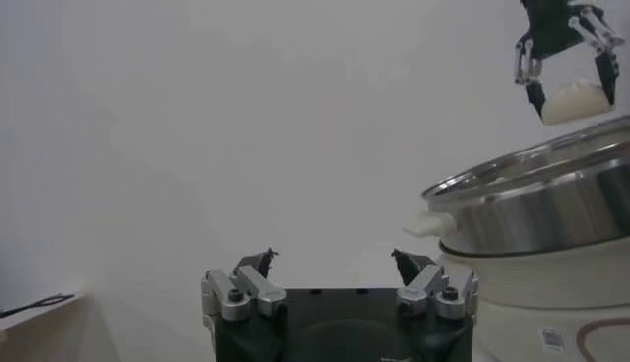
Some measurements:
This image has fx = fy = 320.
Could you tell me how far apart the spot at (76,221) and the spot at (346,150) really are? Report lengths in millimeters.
568

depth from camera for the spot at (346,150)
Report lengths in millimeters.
709

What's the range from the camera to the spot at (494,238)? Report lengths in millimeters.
298

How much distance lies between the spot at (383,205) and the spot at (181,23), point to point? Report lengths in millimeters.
570

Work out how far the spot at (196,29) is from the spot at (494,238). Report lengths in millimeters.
660

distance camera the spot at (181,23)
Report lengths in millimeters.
656

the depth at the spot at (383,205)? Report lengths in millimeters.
720

